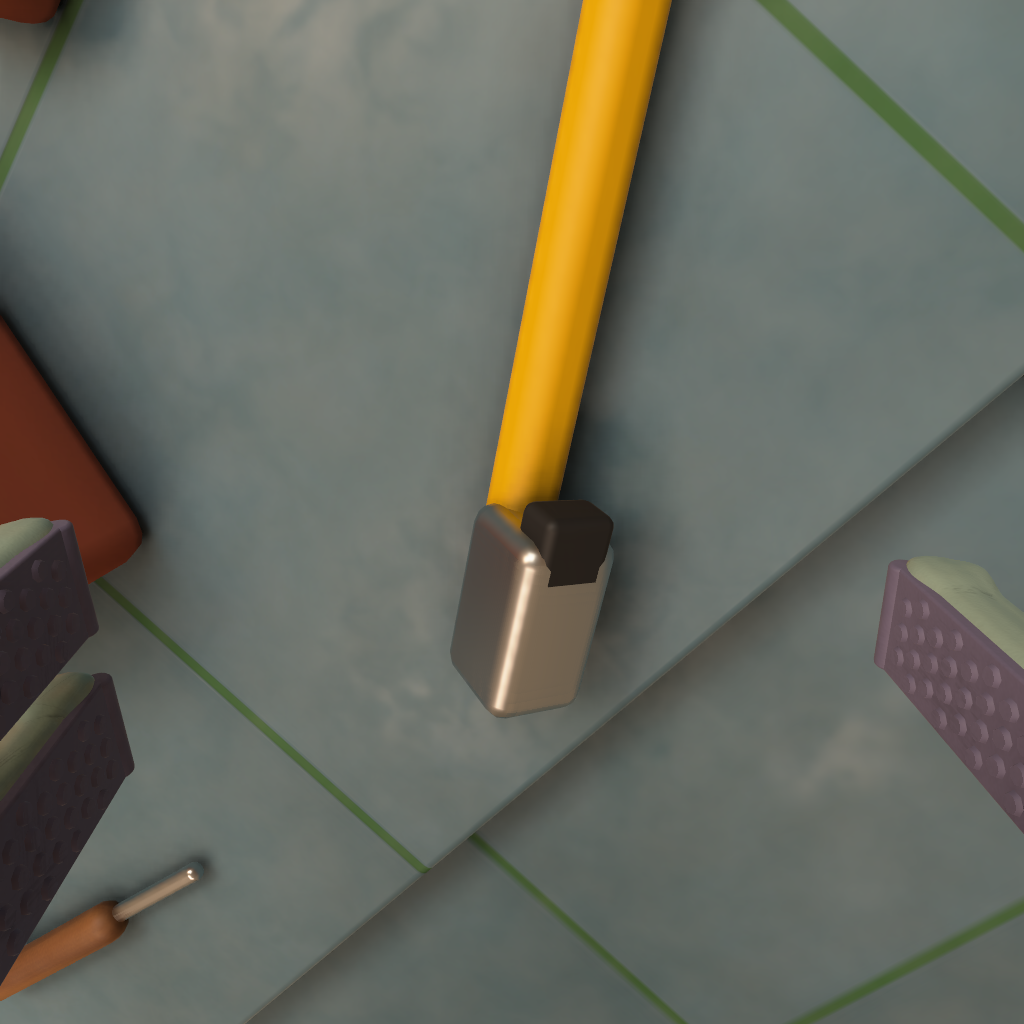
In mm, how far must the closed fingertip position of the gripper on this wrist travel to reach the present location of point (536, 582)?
218

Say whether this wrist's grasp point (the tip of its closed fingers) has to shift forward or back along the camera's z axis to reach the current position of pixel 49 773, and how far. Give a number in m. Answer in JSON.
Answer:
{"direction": "back", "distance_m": 0.019}

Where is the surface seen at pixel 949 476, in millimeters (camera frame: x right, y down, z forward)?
(210, -17, 404)

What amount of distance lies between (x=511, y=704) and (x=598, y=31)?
0.888 feet

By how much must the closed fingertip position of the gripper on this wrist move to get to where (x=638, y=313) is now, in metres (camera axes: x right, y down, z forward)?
(0.058, -0.105, 0.238)

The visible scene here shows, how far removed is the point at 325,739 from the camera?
1.640ft

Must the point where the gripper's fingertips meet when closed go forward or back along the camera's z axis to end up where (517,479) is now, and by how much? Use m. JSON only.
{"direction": "forward", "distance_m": 0.239}

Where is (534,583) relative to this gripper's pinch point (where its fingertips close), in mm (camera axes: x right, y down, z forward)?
(12, 11, 218)

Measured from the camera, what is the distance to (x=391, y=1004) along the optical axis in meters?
0.64

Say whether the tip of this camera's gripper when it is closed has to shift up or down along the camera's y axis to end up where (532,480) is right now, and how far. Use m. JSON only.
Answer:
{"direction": "up", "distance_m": 0.032}

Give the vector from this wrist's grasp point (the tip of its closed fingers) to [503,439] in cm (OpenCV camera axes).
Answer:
(-0.2, -5.1, 24.2)

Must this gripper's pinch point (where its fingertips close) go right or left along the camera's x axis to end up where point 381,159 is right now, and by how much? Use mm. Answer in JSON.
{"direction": "left", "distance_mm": 56}

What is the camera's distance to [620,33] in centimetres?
30.2

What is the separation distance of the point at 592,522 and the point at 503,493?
0.05 meters

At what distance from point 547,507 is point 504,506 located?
0.03m

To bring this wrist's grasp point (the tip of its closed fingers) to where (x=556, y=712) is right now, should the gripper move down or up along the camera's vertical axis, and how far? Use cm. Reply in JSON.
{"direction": "down", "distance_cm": 8.9}

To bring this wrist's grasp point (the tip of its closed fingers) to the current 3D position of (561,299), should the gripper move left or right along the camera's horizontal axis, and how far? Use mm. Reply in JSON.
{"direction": "right", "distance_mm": 22}

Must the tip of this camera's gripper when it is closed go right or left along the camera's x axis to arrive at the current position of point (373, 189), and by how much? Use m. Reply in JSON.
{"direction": "left", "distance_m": 0.061}

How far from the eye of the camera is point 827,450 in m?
0.37

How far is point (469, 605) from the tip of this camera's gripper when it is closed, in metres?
0.26
